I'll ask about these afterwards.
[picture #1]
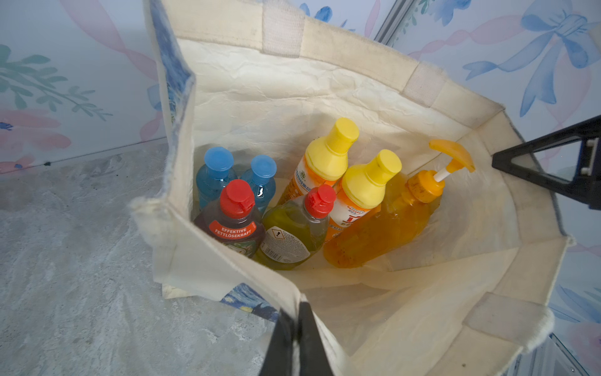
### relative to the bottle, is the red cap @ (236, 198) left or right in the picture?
Left.

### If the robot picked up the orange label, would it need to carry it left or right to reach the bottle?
Right.

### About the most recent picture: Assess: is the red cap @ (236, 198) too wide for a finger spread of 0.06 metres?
No.

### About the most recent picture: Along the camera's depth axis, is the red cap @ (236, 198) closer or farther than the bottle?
Closer.

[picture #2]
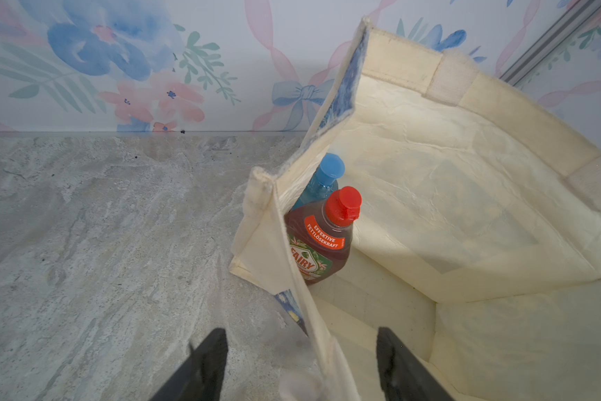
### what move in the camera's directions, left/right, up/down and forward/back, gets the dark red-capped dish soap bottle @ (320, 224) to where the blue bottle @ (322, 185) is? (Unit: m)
0.006 metres to the right, 0.039 metres up, 0.049 metres forward.

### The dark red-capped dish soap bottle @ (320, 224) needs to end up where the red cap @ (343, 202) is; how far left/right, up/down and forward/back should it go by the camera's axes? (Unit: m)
0.018 metres to the right, 0.019 metres up, 0.025 metres back.

